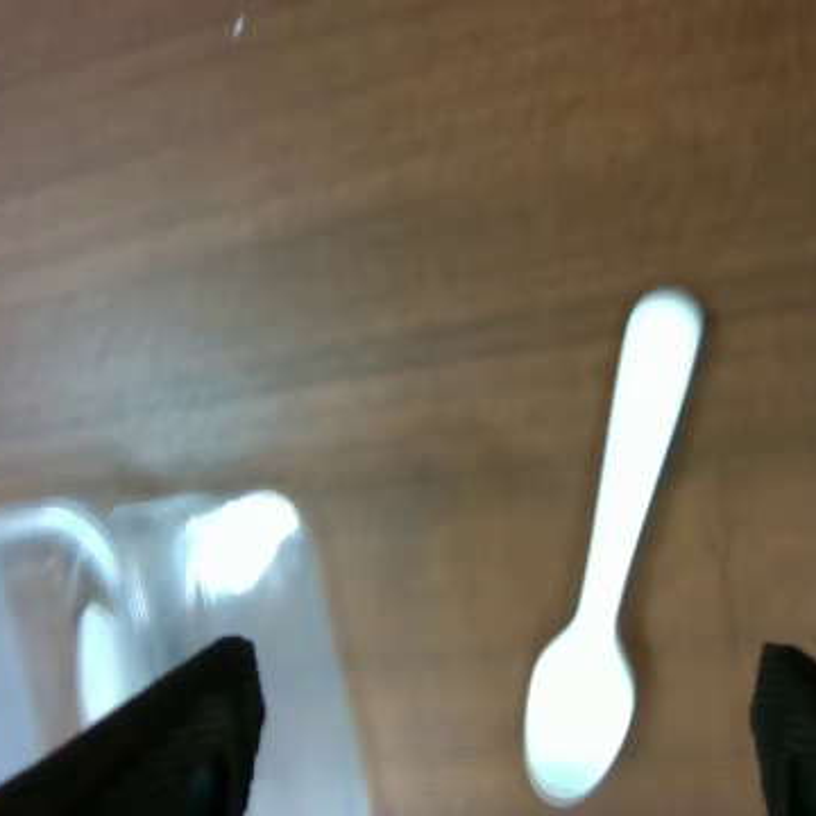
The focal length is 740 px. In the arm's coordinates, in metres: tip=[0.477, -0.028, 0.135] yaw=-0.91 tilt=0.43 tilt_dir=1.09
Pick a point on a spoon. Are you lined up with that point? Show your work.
Spoon: pixel (581, 690)
Going straight down, the gripper lands at: (592, 498)
Gap right in the picture ≈ -0.003 m
Gap up in the picture ≈ -0.062 m
Picture right, in the arm's axes = (cos(yaw), sin(yaw)) = (cos(-0.91), sin(-0.91)) = (0.614, -0.790)
Picture up, in the arm's axes = (-sin(yaw), cos(yaw)) = (0.790, 0.614)
Move = gap right · picture right + gap up · picture up = -0.003 · (0.614, -0.790) + (-0.062) · (0.790, 0.614) = (-0.051, -0.036) m
Goal = tip + move = (0.477, -0.028) + (-0.051, -0.036) = (0.426, -0.064) m
Distance to move = √((-0.051)² + (-0.036)²) = 0.062 m
Lined up (within 0.02 m)? 0.062 ≥ 0.02, so no
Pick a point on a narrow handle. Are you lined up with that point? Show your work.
Narrow handle: pixel (665, 320)
Going straight down, the gripper lands at: (592, 498)
Gap right in the picture ≈ 0.022 m
Gap up in the picture ≈ 0.056 m
Picture right, in the arm's axes = (cos(yaw), sin(yaw)) = (cos(-0.91), sin(-0.91)) = (0.614, -0.790)
Picture up, in the arm's axes = (-sin(yaw), cos(yaw)) = (0.790, 0.614)
Move = gap right · picture right + gap up · picture up = 0.022 · (0.614, -0.790) + 0.056 · (0.790, 0.614) = (0.058, 0.017) m
Goal = tip + move = (0.477, -0.028) + (0.058, 0.017) = (0.535, -0.011) m
Distance to move = √(0.058² + 0.017²) = 0.060 m
Lined up (within 0.02 m)? 0.060 ≥ 0.02, so no
